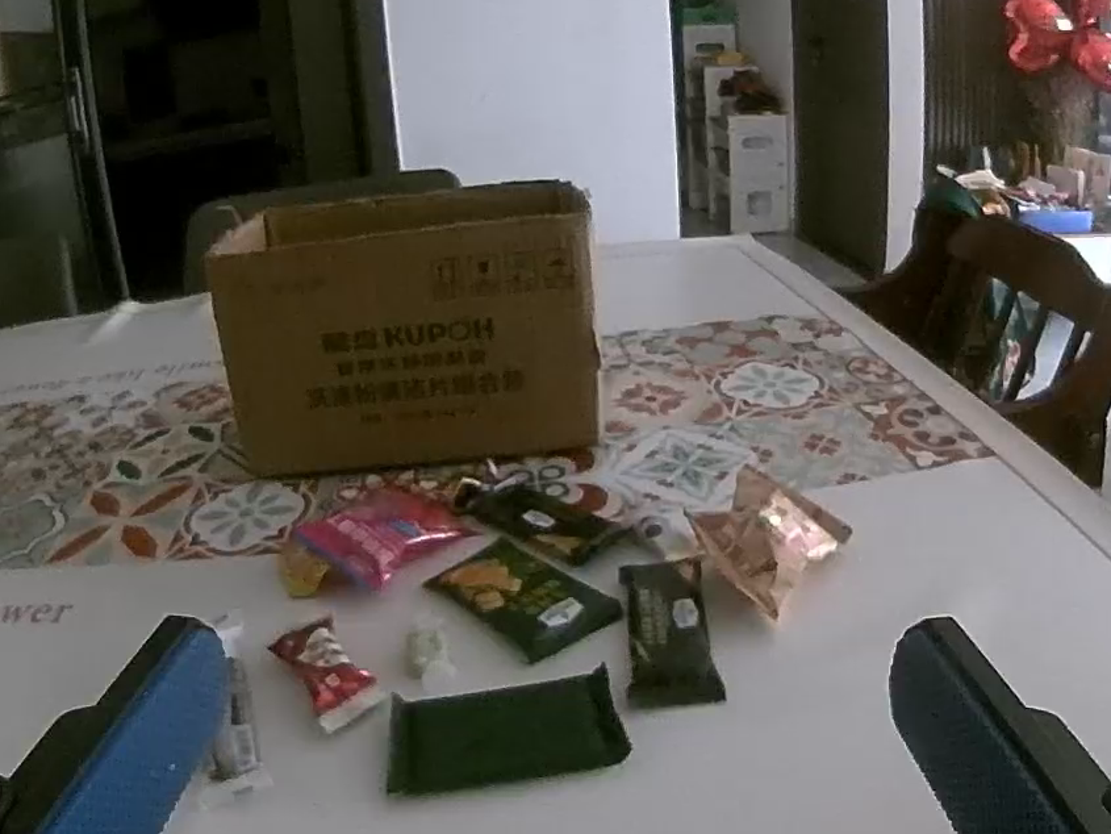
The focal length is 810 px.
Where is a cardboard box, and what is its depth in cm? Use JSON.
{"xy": [433, 325], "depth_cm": 46.6}
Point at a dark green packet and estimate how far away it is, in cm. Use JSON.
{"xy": [506, 587], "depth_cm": 37.5}
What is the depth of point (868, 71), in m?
2.890
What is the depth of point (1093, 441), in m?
0.578
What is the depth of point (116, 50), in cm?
157.7
